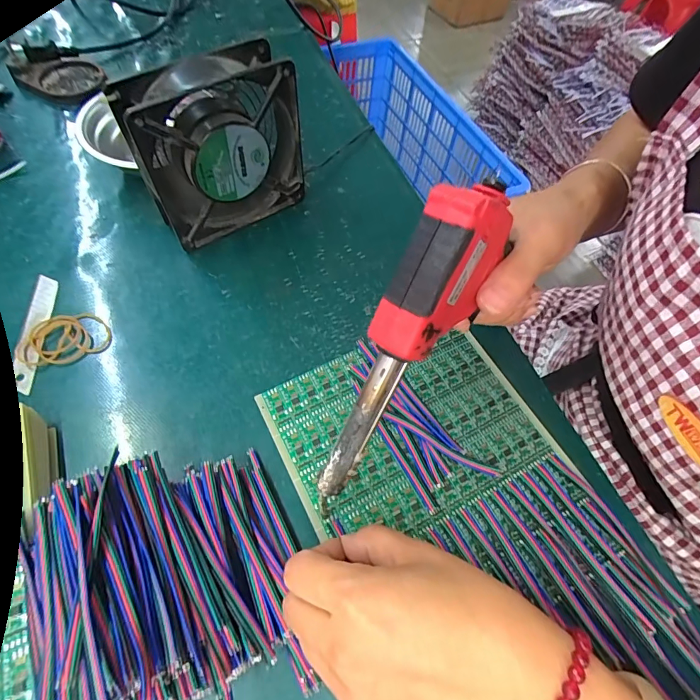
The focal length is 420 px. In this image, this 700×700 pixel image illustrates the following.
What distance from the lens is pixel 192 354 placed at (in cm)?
30.6

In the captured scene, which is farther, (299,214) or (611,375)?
(299,214)

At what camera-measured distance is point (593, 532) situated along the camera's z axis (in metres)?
0.254

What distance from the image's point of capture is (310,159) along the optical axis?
411 millimetres

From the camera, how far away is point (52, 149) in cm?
40.9

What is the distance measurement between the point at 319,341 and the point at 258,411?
6.9 cm

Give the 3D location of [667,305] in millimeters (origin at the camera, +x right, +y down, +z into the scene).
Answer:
(164, -23, 217)

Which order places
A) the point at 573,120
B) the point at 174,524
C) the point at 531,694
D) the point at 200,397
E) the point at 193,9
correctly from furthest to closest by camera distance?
the point at 573,120 → the point at 193,9 → the point at 200,397 → the point at 174,524 → the point at 531,694

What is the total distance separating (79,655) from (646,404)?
30.1 cm

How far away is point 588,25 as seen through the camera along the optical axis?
1192 millimetres

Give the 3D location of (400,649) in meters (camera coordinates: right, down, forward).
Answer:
(0.020, 0.119, 0.167)

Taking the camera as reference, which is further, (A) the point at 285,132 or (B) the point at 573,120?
(B) the point at 573,120

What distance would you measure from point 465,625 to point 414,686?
30mm

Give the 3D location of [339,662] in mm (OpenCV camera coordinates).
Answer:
(-4, 127, 171)

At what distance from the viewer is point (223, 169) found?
12.38 inches

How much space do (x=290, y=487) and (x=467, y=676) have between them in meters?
0.136

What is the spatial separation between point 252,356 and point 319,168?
0.682ft

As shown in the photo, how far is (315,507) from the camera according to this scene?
258 mm

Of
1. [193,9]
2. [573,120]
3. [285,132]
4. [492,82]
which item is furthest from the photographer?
[492,82]

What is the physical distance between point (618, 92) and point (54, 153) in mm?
1336

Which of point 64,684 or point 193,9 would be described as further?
point 193,9

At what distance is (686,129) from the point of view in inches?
9.00

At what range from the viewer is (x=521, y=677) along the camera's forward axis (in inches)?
6.31
